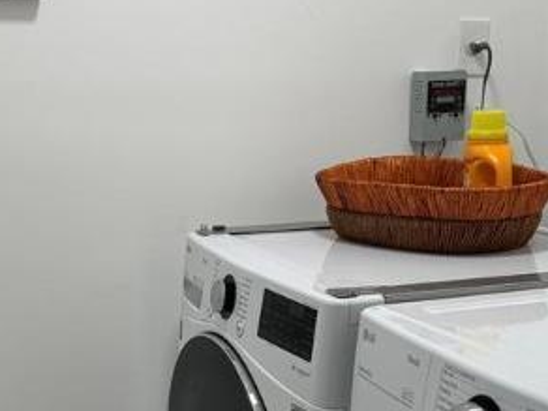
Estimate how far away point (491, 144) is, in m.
1.72
